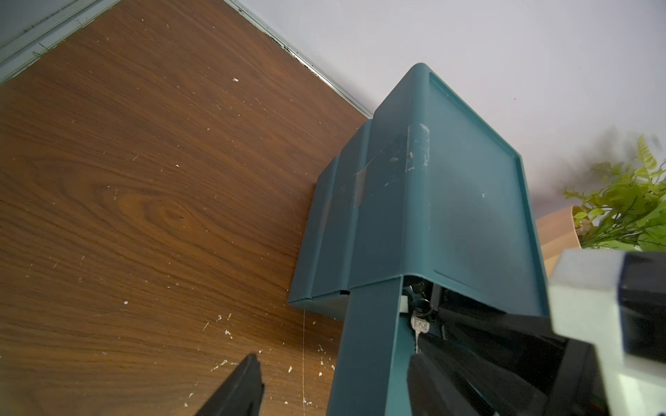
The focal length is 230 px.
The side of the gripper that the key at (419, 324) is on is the right.
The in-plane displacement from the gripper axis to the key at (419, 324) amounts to 85 mm to the right and 98 mm down.
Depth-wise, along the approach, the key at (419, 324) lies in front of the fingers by 103 mm.
